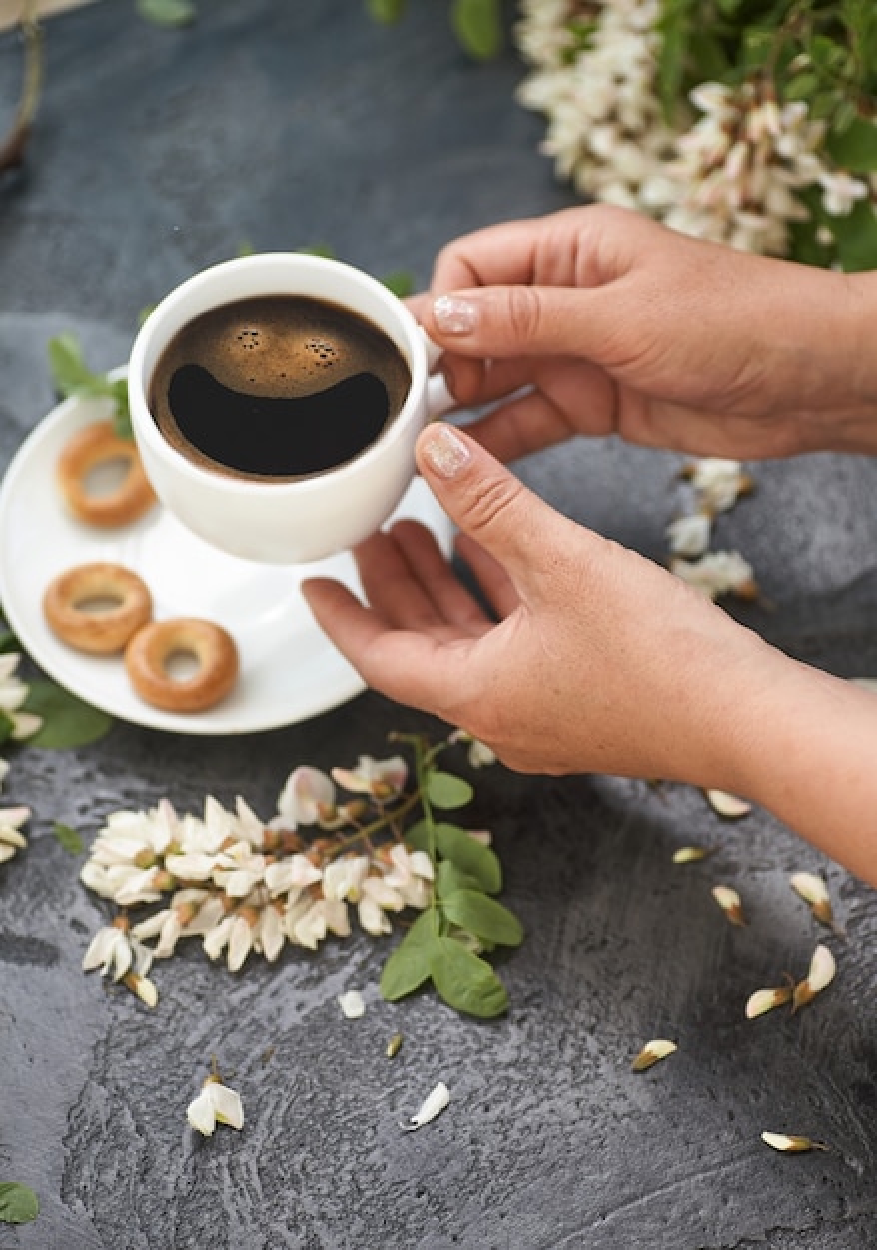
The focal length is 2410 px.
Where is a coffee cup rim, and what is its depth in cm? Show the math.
Location: (252, 268)
Opposite edges: (128, 380), (420, 336)
Apparent size = sqrt((420 - 128)**2 + (380 - 336)**2) = 295 px
Physical size ~ 8.8 cm
Depth = focal length * physical size / apparent size = 2410 * 8.8 / 295 = 71.9 cm
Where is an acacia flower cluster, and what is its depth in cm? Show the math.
Location: (258, 871)
Opposite edges: (94, 935), (402, 835)
Apparent size = sqrt((402 - 94)**2 + (935 - 835)**2) = 324 px
Physical size ~ 10.5 cm
Depth = focal length * physical size / apparent size = 2410 * 10.5 / 324 = 78.1 cm
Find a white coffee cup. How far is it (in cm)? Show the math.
Location: (284, 500)
Opposite edges: (284, 560), (288, 252)
Apparent size = sqrt((288 - 284)**2 + (560 - 252)**2) = 308 px
Physical size ~ 9.2 cm
Depth = focal length * physical size / apparent size = 2410 * 9.2 / 308 = 72.0 cm
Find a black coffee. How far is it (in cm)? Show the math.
Location: (276, 388)
Opposite edges: (150, 398), (410, 376)
Apparent size = sqrt((410 - 150)**2 + (398 - 376)**2) = 261 px
Physical size ~ 7.9 cm
Depth = focal length * physical size / apparent size = 2410 * 7.9 / 261 = 72.9 cm
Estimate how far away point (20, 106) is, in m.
0.970
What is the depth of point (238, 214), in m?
0.946
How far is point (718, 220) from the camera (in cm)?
87.4
